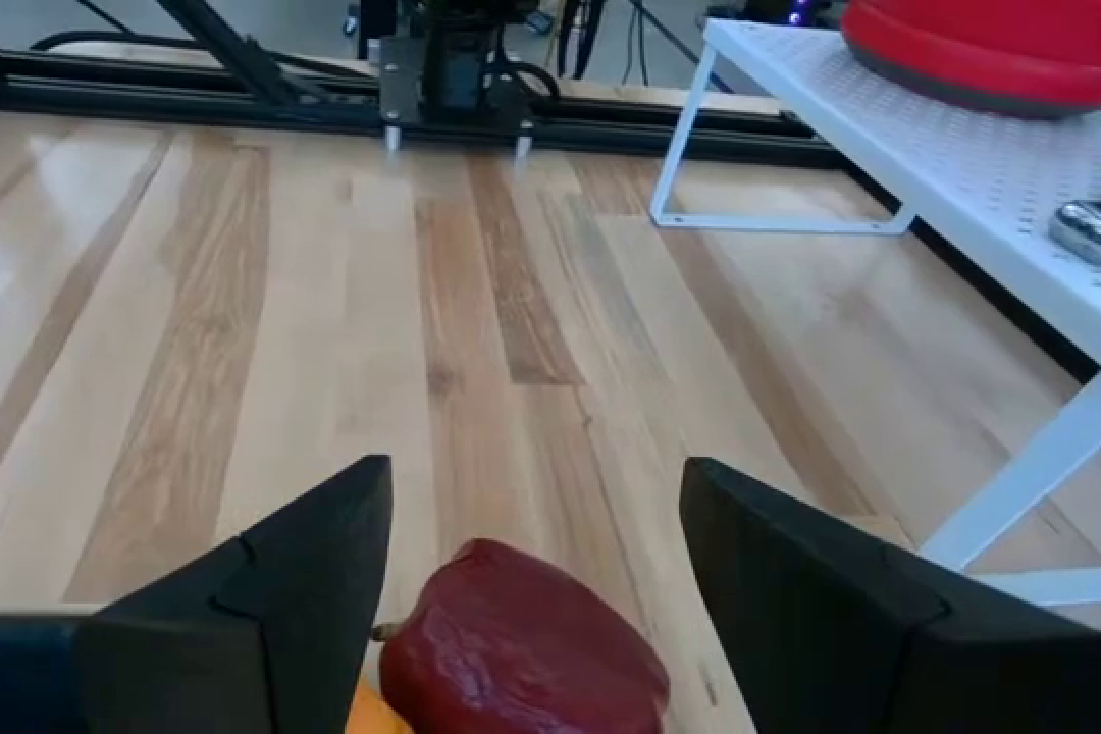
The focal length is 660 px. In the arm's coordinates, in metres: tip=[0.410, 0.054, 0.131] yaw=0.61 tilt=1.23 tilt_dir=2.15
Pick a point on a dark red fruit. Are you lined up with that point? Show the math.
Dark red fruit: at (520, 633)
Going straight down, the gripper lands at: (478, 721)
Gap right in the picture ≈ 0.011 m
Gap up in the picture ≈ 0.023 m
Picture right, in the arm's axes = (cos(yaw), sin(yaw)) = (cos(0.61), sin(0.61)) = (0.820, 0.573)
Picture up, in the arm's axes = (-sin(yaw), cos(yaw)) = (-0.573, 0.820)
Move = gap right × picture right + gap up × picture up = 0.011 × (0.820, 0.573) + 0.023 × (-0.573, 0.820) = (-0.004, 0.025) m
Target = tip + move = (0.410, 0.054) + (-0.004, 0.025) = (0.406, 0.079) m
Length of the move = √((-0.004)² + 0.025²) = 0.025 m
Lined up (within 0.02 m)? 0.025 ≥ 0.02, so no
